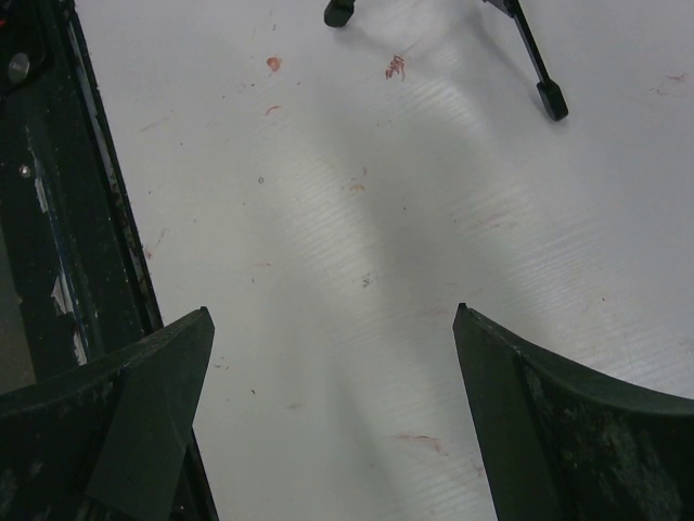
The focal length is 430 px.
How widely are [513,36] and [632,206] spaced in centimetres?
12.0

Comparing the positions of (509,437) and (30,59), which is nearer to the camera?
(509,437)

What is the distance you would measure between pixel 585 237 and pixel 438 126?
105 millimetres

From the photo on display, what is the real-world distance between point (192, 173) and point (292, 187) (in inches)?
3.49

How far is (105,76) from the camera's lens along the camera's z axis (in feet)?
1.208

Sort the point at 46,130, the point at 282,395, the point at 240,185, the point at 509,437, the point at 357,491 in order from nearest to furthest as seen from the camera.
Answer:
the point at 509,437 < the point at 357,491 < the point at 282,395 < the point at 240,185 < the point at 46,130

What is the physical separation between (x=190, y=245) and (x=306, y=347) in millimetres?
121

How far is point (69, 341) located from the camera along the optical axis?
352 mm

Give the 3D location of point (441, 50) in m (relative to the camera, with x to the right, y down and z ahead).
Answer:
(0.057, -0.132, 0.263)

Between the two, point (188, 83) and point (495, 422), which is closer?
point (495, 422)

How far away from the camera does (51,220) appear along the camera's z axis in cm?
37.4

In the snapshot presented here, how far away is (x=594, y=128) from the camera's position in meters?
0.229

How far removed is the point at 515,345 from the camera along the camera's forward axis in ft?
0.343

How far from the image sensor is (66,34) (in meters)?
0.399

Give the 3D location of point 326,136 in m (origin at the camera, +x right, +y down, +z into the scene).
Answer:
(-0.016, -0.085, 0.286)

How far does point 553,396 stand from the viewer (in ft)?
0.256

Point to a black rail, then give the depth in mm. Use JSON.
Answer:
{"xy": [65, 217], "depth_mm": 371}

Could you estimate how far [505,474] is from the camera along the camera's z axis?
10.2 cm
